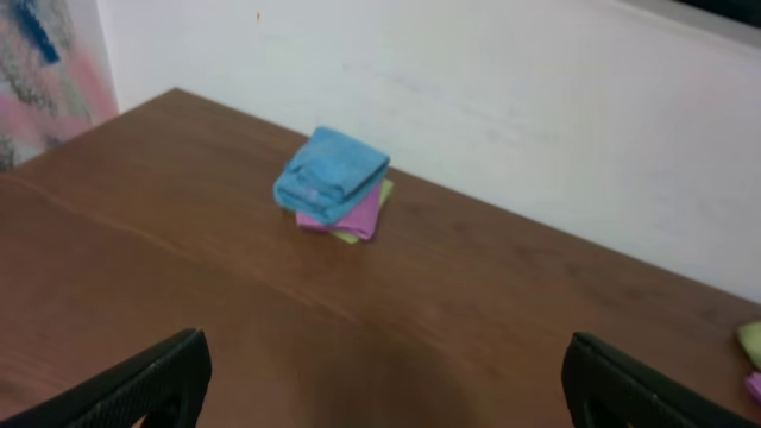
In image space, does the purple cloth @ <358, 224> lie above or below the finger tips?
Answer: above
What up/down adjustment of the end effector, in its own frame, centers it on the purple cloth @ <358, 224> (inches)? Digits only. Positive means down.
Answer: +6.9
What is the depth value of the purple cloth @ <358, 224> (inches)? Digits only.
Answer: 21.1
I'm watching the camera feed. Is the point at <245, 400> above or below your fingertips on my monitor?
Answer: below
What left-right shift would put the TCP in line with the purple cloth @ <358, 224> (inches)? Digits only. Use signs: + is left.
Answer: +1.4
